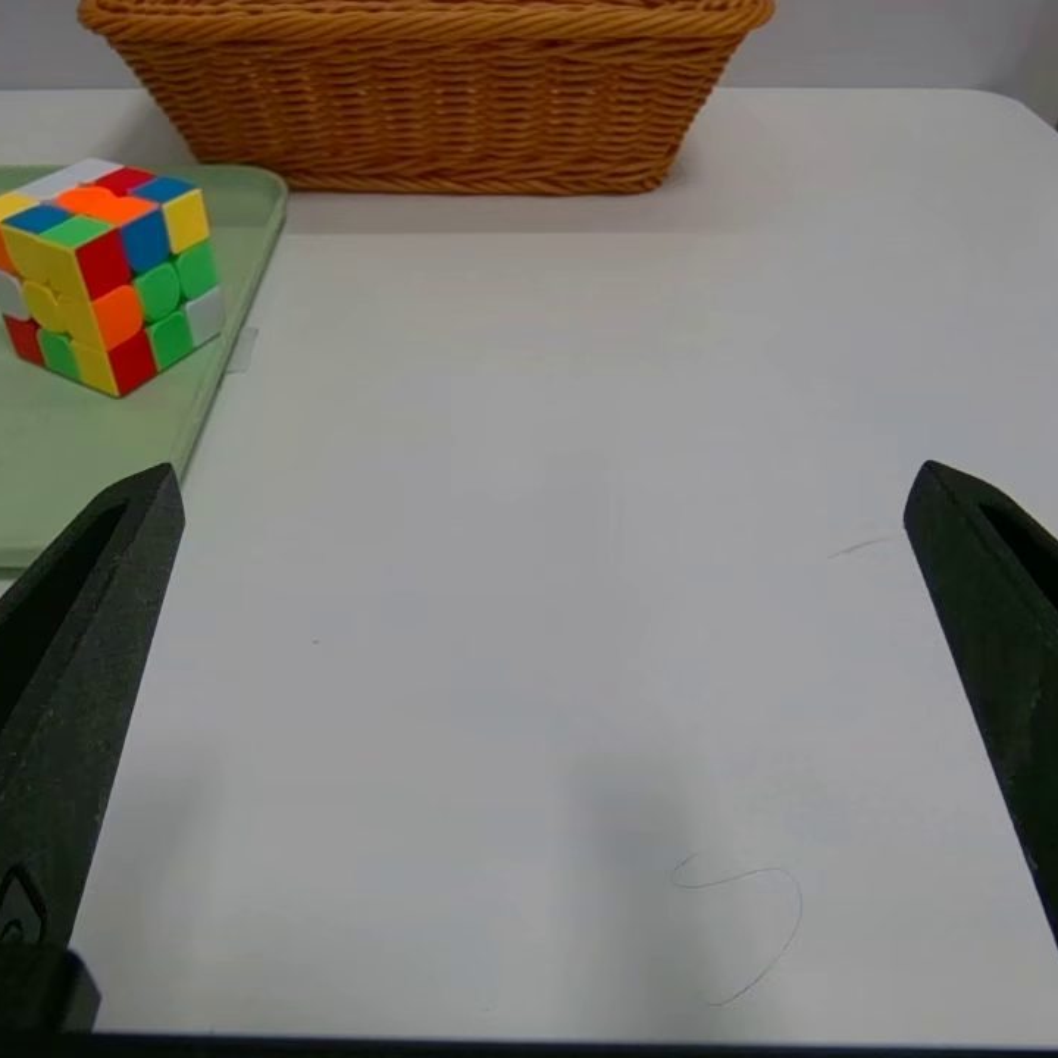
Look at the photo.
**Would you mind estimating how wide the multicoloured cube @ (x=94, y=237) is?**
76 millimetres.

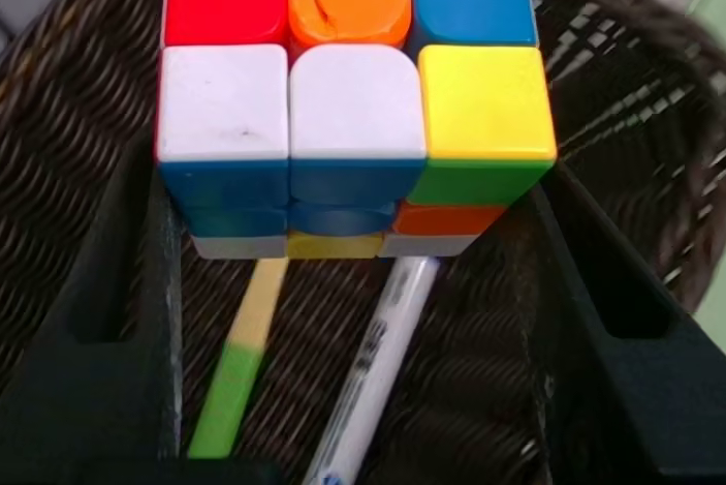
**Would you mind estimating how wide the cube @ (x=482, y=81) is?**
19 millimetres.

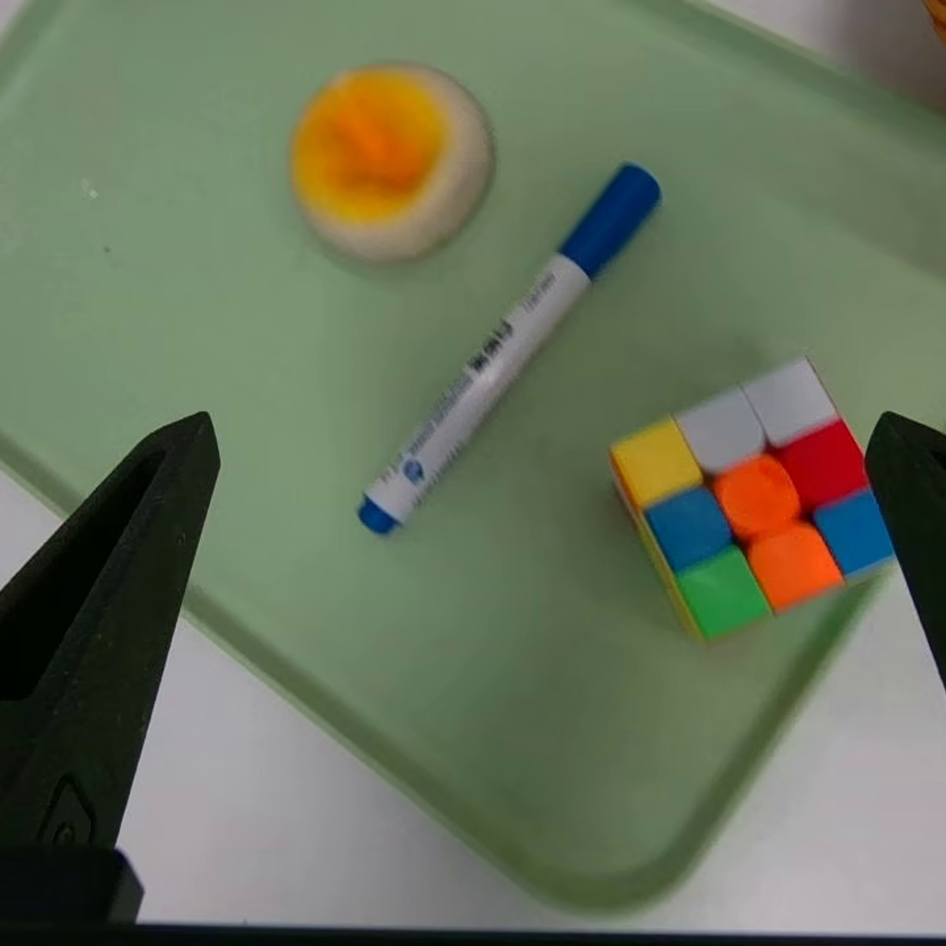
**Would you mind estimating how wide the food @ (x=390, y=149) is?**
67 millimetres.

